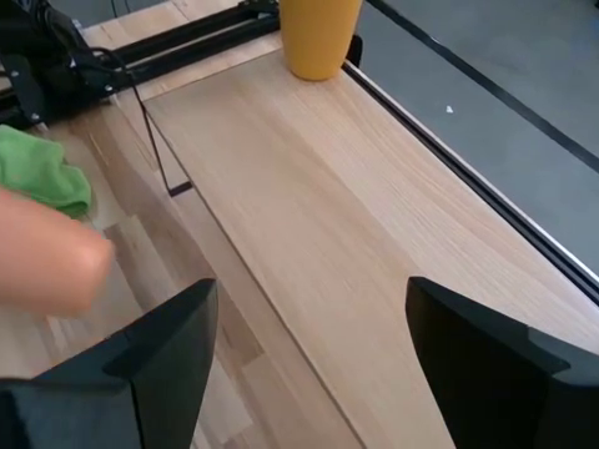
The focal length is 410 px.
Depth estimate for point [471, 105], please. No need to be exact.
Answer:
Its depth is about 75 inches.
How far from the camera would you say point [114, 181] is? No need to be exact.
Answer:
It's about 21 inches away.
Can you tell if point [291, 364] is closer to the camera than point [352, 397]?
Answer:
Nope.
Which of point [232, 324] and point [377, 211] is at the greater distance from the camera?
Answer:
That would be point [232, 324].
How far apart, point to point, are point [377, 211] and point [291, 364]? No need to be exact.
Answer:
I get 7 inches.
